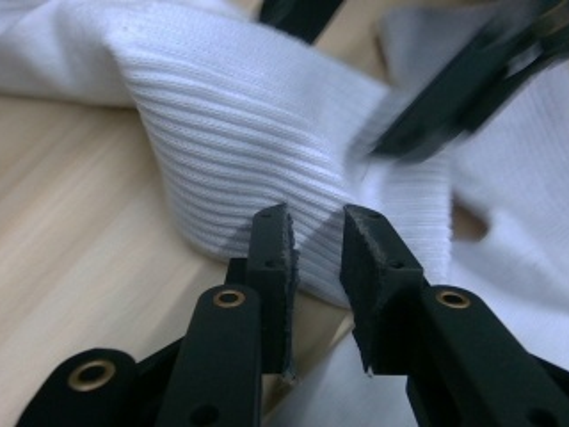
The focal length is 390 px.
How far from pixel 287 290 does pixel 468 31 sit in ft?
0.490

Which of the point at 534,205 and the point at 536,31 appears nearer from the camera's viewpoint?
the point at 536,31

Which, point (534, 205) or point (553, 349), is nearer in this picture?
point (553, 349)

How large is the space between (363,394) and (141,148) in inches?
3.96

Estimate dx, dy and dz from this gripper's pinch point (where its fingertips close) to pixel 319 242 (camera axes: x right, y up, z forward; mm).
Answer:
(-1, 0, -18)

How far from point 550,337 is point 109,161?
0.481ft

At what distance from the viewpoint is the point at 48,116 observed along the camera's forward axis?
128 mm

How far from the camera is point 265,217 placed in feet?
0.282

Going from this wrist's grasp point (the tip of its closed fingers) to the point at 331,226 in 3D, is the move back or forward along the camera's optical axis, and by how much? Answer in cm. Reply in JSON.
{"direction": "back", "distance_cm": 2.0}

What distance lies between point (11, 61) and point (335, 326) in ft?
0.364

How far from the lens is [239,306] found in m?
0.063

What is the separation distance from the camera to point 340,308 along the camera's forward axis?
0.108 meters

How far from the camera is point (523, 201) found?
133 millimetres

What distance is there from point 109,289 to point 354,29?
0.442ft

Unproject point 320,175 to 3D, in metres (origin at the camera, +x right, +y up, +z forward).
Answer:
(0.008, 0.009, 0.090)

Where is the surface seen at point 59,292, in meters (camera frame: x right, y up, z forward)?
(-0.062, -0.022, 0.106)

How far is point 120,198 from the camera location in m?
0.119

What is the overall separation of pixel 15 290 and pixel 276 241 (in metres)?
0.079

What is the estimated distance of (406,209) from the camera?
0.107 meters

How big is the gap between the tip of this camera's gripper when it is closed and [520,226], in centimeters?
7.2

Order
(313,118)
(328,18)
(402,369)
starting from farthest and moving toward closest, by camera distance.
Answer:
1. (328,18)
2. (313,118)
3. (402,369)

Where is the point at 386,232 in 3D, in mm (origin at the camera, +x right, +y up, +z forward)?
(21, -4, 80)

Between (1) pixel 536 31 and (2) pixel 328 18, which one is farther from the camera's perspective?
(2) pixel 328 18

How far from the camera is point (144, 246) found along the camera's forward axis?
11.4cm

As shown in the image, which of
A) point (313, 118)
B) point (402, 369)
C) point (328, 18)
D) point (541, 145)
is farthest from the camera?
point (541, 145)

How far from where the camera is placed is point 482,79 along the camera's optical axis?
0.086m

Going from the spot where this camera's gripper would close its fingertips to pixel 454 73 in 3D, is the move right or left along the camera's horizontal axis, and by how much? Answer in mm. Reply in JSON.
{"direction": "right", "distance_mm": 30}
